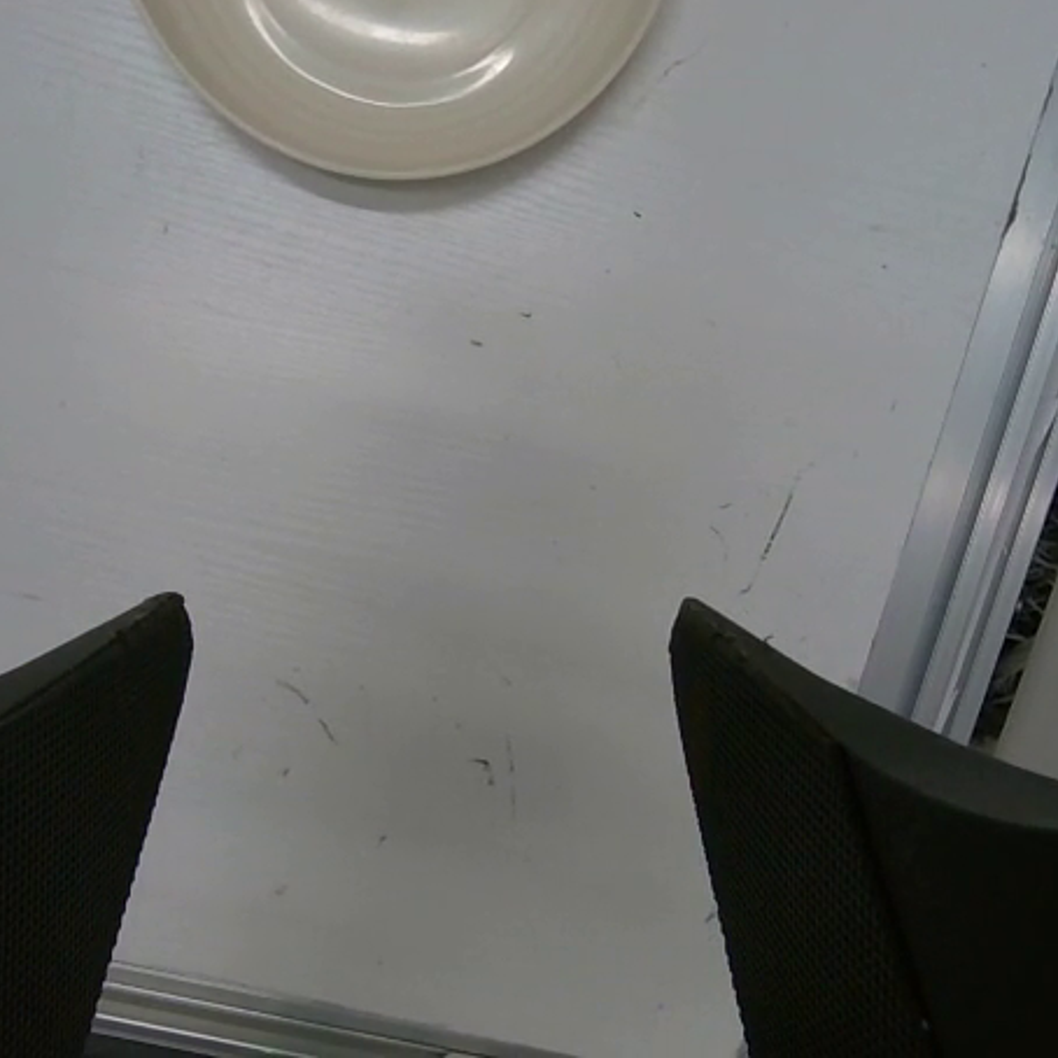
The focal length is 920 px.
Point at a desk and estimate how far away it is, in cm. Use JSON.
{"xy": [1, 360], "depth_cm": 35.8}
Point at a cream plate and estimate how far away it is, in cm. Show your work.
Location: (397, 22)
Edge pixels: (175, 60), (625, 60)
Size in the image = 625 - 175 = 450 px
Actual size ≈ 16.4 cm
Depth = focal length · actual size / size in the image = 920 · 16.4 / 450 = 33.5 cm
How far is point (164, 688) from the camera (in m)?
0.135
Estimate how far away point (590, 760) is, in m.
0.391
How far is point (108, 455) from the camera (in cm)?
36.6
